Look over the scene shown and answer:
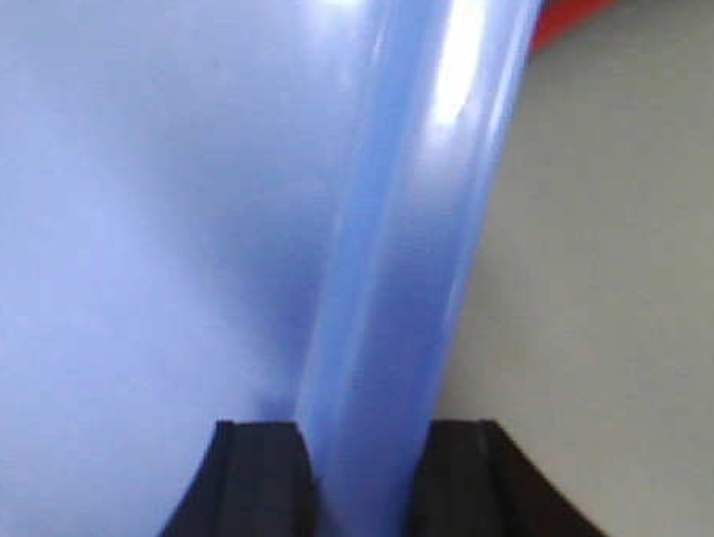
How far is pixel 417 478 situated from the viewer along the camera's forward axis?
108 mm

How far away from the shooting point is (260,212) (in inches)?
6.24

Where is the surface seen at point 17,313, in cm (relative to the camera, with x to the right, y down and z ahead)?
(-7.4, 1.0, 16.7)

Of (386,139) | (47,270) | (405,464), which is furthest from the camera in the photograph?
(47,270)

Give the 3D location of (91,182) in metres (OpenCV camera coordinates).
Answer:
(-0.056, -0.018, 0.162)

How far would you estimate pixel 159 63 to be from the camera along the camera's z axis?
15.4 cm

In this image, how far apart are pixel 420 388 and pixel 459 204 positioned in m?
0.030

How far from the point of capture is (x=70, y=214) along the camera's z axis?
0.538ft

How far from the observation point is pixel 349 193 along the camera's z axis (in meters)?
0.150

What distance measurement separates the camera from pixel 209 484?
0.098 meters

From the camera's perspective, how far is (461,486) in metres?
0.098

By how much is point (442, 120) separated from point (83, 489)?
4.64 inches

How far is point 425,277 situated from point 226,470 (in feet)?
0.150

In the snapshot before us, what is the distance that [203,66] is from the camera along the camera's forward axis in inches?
6.00

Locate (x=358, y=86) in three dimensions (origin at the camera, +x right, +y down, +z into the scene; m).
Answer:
(0.000, -0.035, 0.146)

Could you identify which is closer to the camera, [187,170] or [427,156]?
[427,156]

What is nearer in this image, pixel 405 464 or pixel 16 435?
pixel 405 464

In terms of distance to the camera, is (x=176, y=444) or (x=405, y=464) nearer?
(x=405, y=464)

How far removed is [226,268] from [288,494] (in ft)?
0.242

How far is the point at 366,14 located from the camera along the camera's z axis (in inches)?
5.61

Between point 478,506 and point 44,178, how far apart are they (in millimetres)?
115

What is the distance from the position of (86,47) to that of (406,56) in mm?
67

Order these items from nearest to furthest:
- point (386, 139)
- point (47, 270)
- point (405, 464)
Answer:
1. point (405, 464)
2. point (386, 139)
3. point (47, 270)
